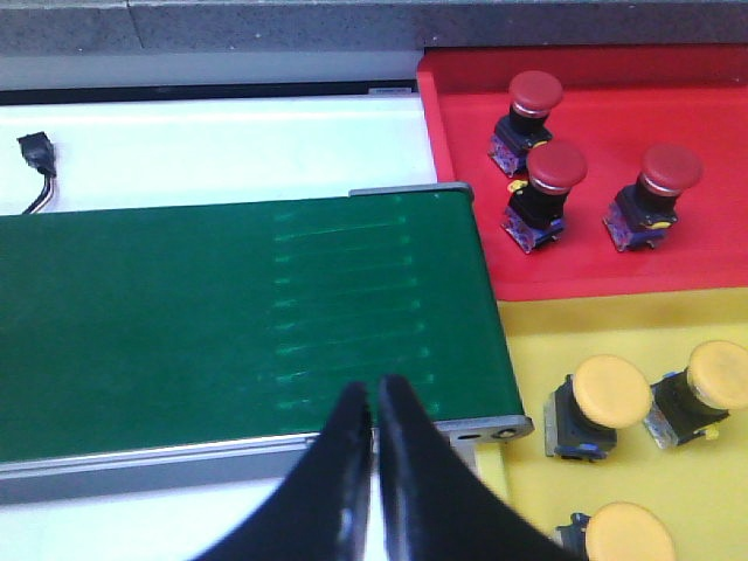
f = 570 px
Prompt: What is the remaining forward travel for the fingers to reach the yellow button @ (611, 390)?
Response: Projected onto the approach axis, the distance from the fingertips to the yellow button @ (611, 390) comes to 148 mm.

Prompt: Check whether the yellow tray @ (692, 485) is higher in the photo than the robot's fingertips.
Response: No.

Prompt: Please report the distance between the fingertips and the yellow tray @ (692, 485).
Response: From the end effector fingertips to the yellow tray it is 298 mm.

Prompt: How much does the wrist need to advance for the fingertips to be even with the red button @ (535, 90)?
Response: Along the tool axis, the red button @ (535, 90) sits beyond the tool tip by 330 mm.

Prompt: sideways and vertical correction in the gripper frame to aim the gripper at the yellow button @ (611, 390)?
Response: The alignment correction needed for the yellow button @ (611, 390) in the tool frame is 115 mm right and 86 mm down.

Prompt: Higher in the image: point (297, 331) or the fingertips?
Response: In the image, point (297, 331) appears higher than the fingertips.

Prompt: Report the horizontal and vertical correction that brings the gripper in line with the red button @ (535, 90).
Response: To face the red button @ (535, 90) head-on, the hand should translate 112 mm right and 44 mm up.

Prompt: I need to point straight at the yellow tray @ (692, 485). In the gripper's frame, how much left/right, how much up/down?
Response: To line the gripper up with the yellow tray @ (692, 485) in its own frame, it should move 181 mm right and 163 mm down.

